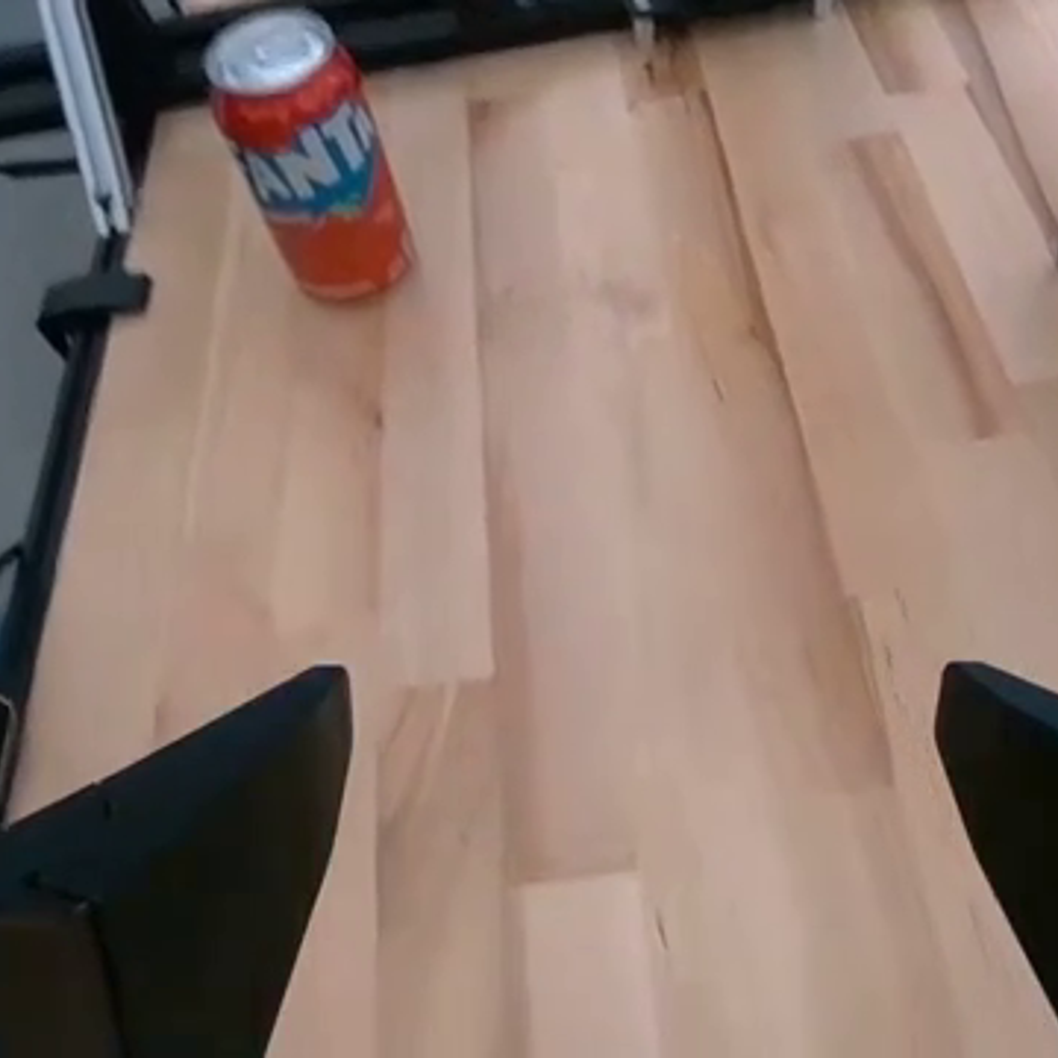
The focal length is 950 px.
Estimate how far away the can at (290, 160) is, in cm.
41.5
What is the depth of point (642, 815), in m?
0.338
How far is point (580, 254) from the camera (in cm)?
48.7
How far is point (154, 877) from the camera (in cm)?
6.5
